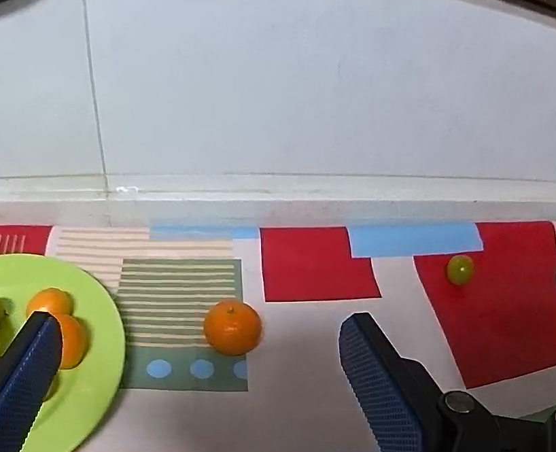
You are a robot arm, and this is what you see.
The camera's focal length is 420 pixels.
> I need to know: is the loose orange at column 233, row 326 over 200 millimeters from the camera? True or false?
True.
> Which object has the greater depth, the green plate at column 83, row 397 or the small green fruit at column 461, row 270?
small green fruit
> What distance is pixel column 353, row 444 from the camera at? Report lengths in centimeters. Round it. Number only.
25
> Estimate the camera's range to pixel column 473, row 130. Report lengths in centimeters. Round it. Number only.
39
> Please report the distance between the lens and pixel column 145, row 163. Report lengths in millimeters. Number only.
370
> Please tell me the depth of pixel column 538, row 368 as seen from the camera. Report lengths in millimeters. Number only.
303
